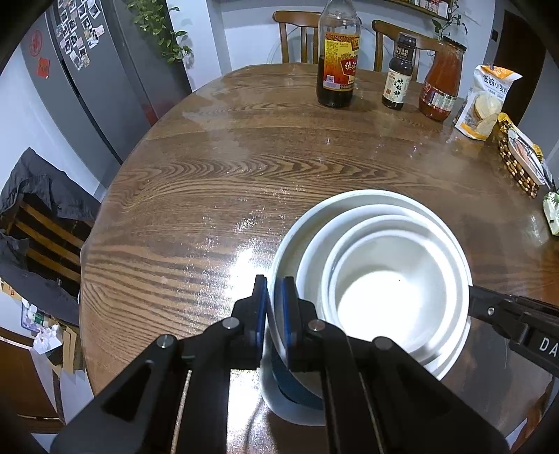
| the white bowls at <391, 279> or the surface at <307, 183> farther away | the surface at <307, 183> |
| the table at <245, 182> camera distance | 24.3 centimeters |
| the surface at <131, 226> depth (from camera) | 22.4 centimeters |
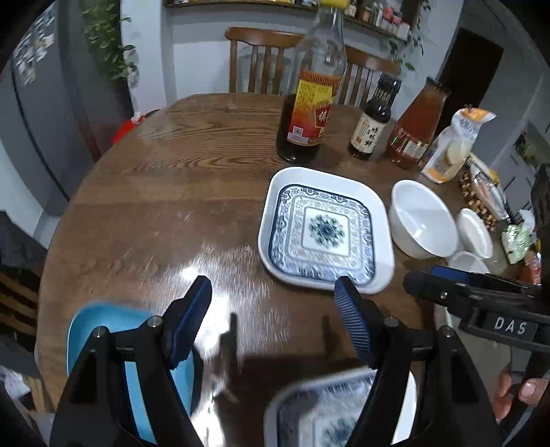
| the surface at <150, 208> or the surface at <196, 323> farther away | the surface at <150, 208> |
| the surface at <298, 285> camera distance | 19.8 centimeters |
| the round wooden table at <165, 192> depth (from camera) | 23.7 centimeters |
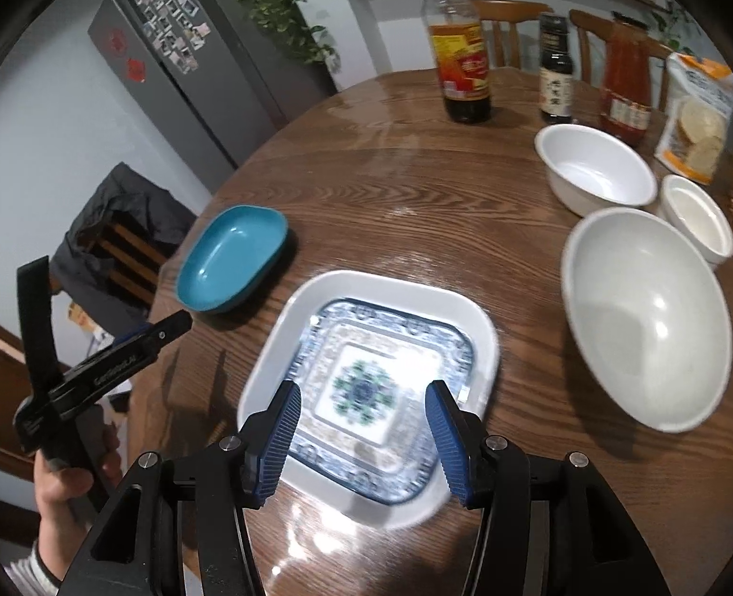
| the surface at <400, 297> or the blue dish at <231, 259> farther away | the blue dish at <231, 259> |
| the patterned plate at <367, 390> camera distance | 17.9 centimeters |
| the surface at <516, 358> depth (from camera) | 16.8 centimeters |
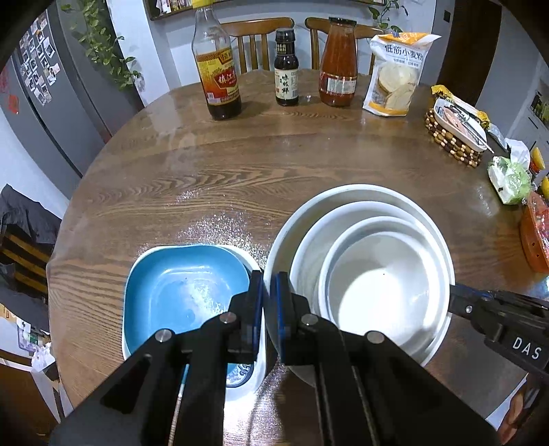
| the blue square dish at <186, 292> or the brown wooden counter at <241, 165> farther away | the brown wooden counter |
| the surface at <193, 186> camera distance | 27.0 centimeters |
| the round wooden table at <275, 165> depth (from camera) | 28.0 centimeters |
